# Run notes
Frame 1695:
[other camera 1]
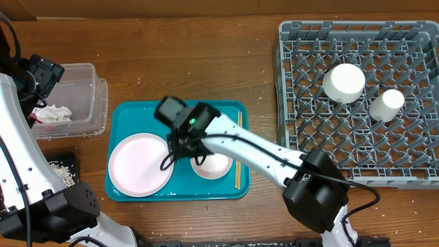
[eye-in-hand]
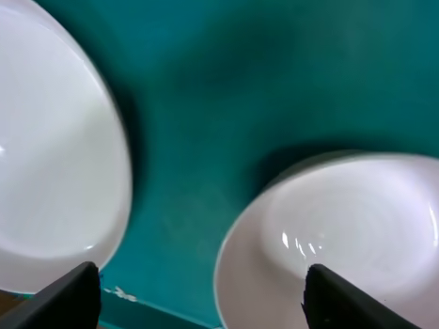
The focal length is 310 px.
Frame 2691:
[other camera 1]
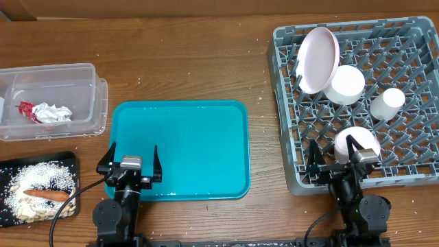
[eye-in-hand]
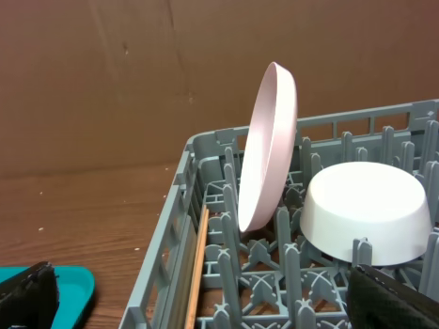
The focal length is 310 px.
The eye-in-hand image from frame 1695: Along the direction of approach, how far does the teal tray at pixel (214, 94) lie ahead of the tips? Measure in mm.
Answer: The gripper's remaining advance to be level with the teal tray at pixel (214, 94) is 81 mm.
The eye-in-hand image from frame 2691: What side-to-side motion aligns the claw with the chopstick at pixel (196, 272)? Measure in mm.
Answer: I need to move sideways to line up with the chopstick at pixel (196, 272), and the move is 6 mm left.
